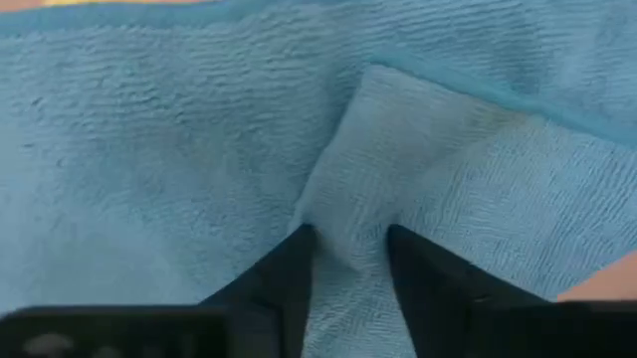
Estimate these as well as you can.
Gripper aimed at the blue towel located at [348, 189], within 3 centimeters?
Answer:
yes
